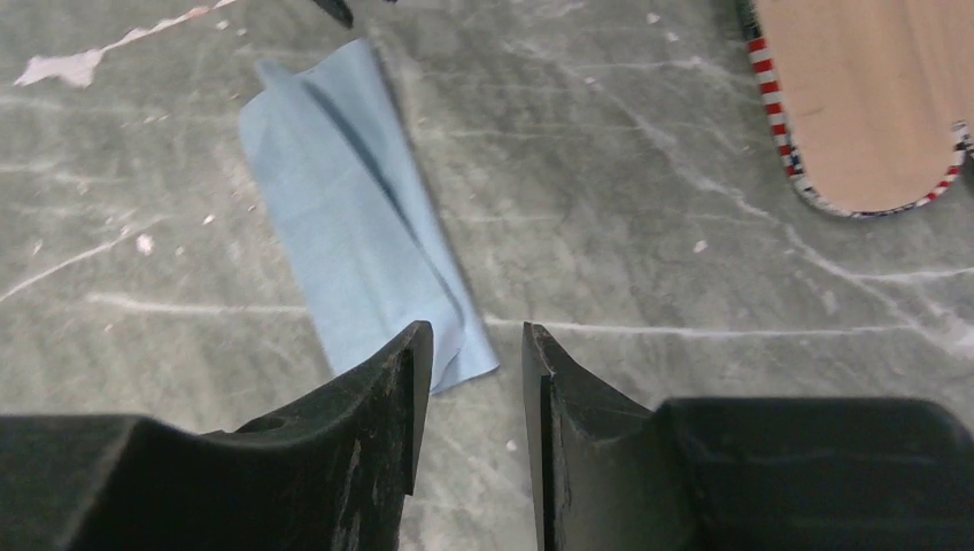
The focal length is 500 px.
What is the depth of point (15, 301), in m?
0.207
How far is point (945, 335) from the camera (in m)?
0.191
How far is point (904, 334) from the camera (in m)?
0.192
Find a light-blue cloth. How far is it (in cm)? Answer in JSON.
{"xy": [326, 148], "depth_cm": 20.1}
